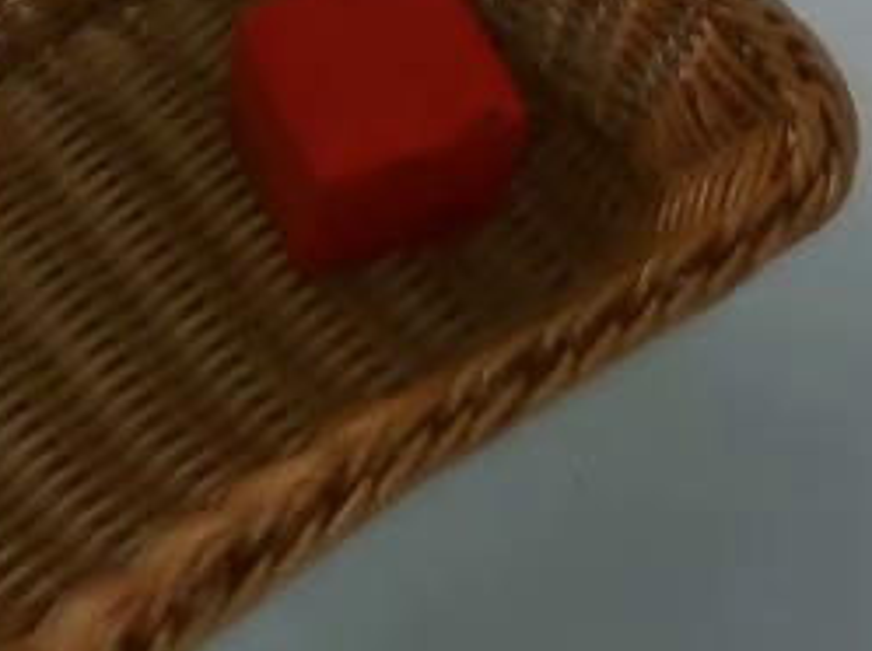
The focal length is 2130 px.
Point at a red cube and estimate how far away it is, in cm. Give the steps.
Position in the image: (372, 99)
Edge pixels: (247, 160), (498, 60)
Apparent size = √((498 − 247)² + (160 − 60)²) = 270 px
Physical size ≈ 6.4 cm
Distance = focal length × physical size ÷ apparent size = 2130 × 6.4 ÷ 270 = 50.5 cm
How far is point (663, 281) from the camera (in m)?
0.459
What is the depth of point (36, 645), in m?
0.451
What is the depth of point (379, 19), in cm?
48.2
